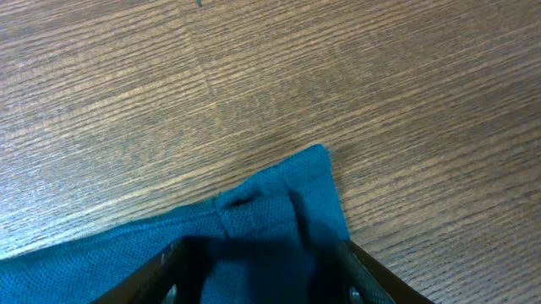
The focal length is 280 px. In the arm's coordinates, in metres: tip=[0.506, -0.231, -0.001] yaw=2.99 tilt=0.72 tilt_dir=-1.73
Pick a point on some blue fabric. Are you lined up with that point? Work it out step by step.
Blue fabric: pixel (282, 209)
Going straight down, the gripper lands at: (267, 250)
Gap right in the image ≈ 0.006 m
Gap up in the image ≈ 0.015 m
Image right, in the arm's axes = (cos(yaw), sin(yaw)) = (cos(2.99), sin(2.99)) = (-0.989, 0.151)
Image up, in the arm's axes = (-sin(yaw), cos(yaw)) = (-0.151, -0.989)
Move = gap right × image right + gap up × image up = 0.006 × (-0.989, 0.151) + 0.015 × (-0.151, -0.989) = (-0.008, -0.014) m
Goal = tip + move = (0.506, -0.231) + (-0.008, -0.014) = (0.498, -0.245) m
Length of the move = √((-0.008)² + (-0.014)²) = 0.016 m
Lined up (within 0.02 m)? 0.016 < 0.02, so yes
